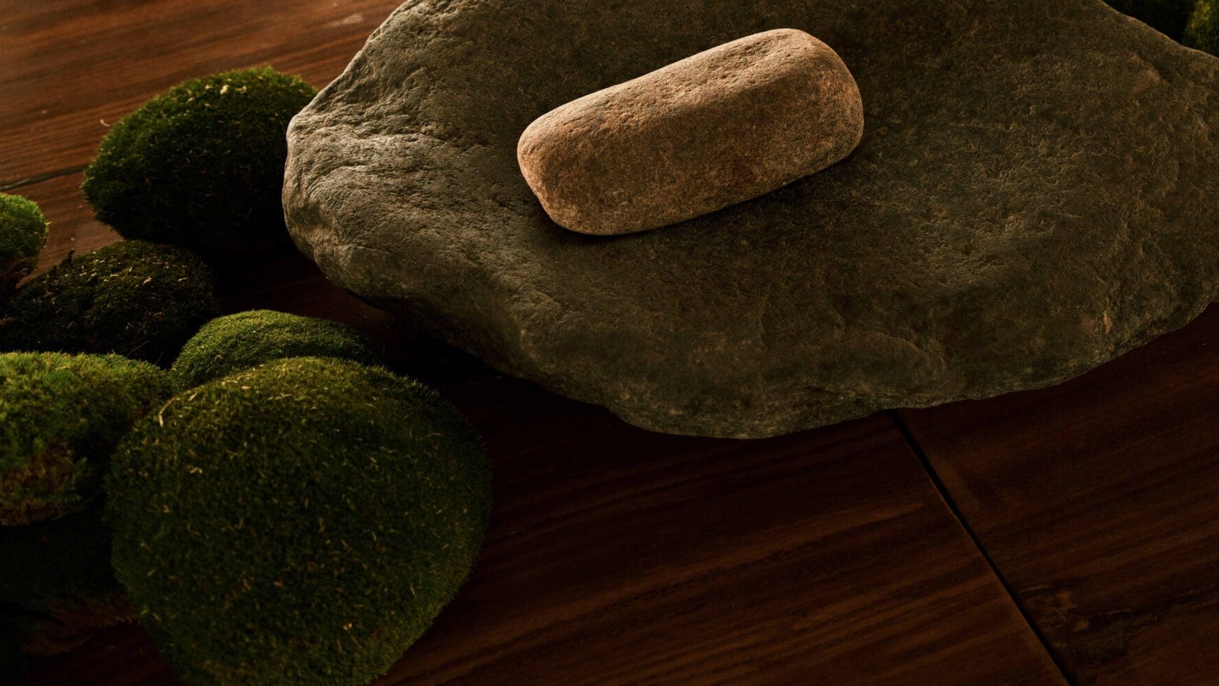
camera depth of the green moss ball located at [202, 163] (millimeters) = 881
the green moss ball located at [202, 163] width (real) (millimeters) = 122
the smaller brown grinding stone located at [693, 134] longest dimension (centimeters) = 15.5
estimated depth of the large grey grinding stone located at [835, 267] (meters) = 0.800
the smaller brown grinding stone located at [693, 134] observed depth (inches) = 32.1
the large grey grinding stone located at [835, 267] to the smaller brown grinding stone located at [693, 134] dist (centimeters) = 8.8
